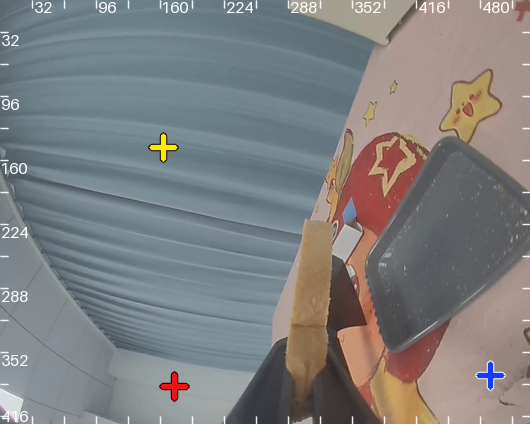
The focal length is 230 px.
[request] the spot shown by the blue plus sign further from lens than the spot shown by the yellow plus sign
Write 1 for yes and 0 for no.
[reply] 0
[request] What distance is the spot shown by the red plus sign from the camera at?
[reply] around 279.4 cm
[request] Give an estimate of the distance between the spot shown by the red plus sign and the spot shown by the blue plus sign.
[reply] around 401.5 cm
